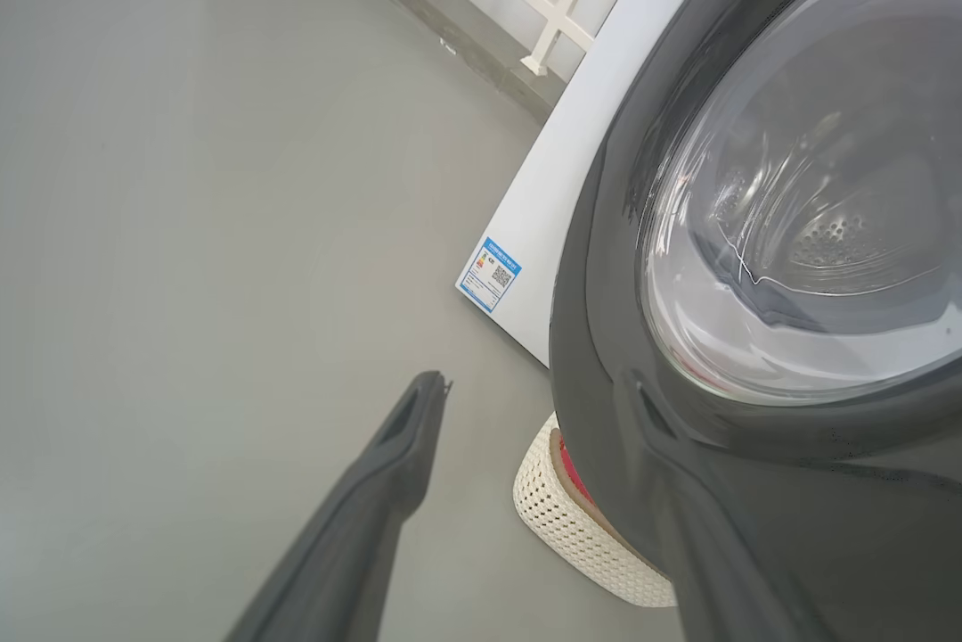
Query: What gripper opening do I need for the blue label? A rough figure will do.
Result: Looks like 64mm.
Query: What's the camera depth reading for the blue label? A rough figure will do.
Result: Close to 613mm.
